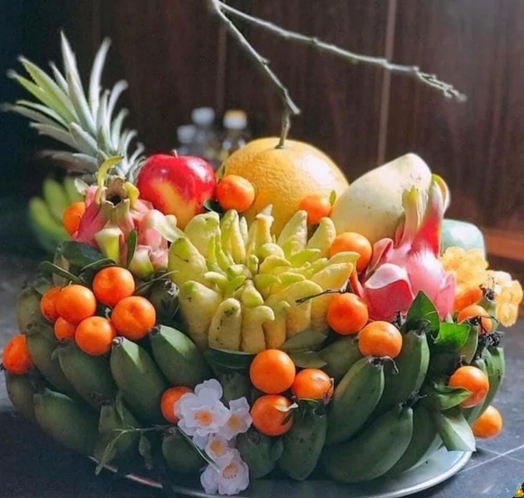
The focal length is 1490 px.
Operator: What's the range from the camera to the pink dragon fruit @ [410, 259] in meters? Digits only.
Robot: 1.42
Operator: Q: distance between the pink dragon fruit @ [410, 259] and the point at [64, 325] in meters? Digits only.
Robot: 0.33
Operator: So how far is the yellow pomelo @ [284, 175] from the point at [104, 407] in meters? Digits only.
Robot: 0.32
